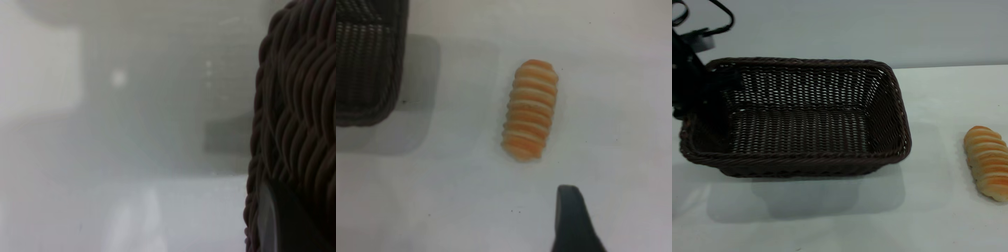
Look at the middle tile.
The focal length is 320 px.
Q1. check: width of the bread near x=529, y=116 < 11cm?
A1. yes

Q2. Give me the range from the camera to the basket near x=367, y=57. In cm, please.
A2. around 48.4cm

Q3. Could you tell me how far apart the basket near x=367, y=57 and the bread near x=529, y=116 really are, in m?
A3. around 0.264m

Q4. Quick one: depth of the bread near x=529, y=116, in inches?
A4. around 16.2in

